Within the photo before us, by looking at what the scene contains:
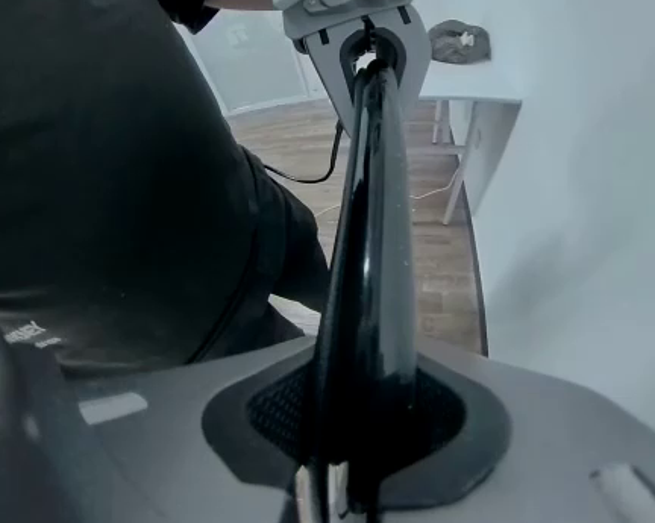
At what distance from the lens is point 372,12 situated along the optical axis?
11.5cm

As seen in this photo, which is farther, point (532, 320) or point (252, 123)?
point (252, 123)

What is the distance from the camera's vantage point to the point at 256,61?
1.82 m

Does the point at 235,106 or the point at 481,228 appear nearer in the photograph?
the point at 481,228

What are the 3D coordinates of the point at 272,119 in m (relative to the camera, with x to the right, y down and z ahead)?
(-0.636, -1.490, 2.157)

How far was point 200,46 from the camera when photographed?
170.1cm

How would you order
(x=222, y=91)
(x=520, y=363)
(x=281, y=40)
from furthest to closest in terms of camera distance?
(x=222, y=91)
(x=281, y=40)
(x=520, y=363)

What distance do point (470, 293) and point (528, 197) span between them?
583 millimetres

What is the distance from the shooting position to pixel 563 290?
35.1 cm

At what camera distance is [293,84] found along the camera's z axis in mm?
2009

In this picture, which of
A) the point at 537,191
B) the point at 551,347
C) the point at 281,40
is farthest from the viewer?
the point at 281,40

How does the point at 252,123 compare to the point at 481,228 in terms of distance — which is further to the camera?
the point at 252,123

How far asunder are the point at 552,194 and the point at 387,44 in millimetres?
551

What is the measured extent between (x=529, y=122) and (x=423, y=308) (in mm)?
857

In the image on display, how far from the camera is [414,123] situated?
1546mm

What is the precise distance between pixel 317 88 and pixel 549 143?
2363mm

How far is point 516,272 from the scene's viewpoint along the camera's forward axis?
58.1cm

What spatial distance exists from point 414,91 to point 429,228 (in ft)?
3.70

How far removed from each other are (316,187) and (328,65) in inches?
56.03

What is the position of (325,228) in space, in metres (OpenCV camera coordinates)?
(-0.016, -0.197, 1.352)

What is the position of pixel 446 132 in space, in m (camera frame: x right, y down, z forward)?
(0.839, -0.916, 1.329)

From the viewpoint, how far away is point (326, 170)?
5.128 ft

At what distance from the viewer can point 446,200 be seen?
118.6cm
